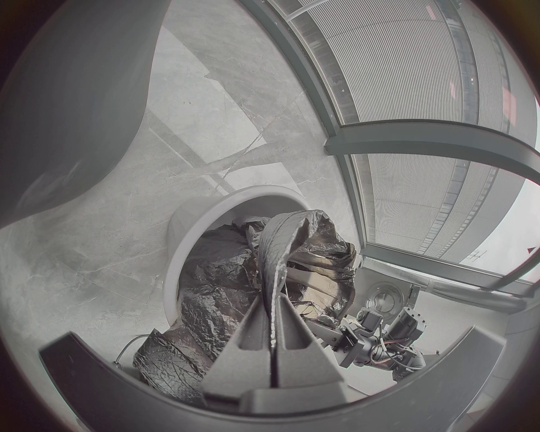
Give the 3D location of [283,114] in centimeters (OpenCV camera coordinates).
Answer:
(4.8, -36.2, 45.8)

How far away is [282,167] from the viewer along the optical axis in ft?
1.623

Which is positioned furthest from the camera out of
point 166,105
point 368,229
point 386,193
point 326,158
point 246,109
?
point 368,229

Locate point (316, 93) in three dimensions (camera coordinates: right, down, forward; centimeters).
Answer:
(20.1, -52.9, 49.8)

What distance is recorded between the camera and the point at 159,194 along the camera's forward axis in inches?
10.39

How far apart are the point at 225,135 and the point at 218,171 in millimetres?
98

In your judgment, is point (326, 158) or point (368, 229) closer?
point (326, 158)

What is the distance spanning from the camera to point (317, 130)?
1.973 ft

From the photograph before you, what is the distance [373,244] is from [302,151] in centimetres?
156.8

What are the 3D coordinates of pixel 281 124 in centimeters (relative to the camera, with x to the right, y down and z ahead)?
(3.9, -31.7, 45.9)

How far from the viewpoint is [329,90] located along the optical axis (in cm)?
51.0

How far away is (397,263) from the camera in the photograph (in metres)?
1.253

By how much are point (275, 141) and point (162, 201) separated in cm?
38.0

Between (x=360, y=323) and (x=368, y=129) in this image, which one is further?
(x=368, y=129)

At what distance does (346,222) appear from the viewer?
1.022 m

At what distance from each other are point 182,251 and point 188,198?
0.246 m

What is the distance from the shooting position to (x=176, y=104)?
245mm

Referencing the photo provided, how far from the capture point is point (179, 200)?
0.297 metres

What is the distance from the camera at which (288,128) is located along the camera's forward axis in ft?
1.585

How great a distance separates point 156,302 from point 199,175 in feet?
1.102

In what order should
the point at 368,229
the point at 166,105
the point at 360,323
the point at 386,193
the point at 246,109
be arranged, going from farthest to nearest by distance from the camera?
the point at 368,229 → the point at 386,193 → the point at 246,109 → the point at 166,105 → the point at 360,323

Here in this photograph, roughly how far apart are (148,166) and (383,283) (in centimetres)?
206.9
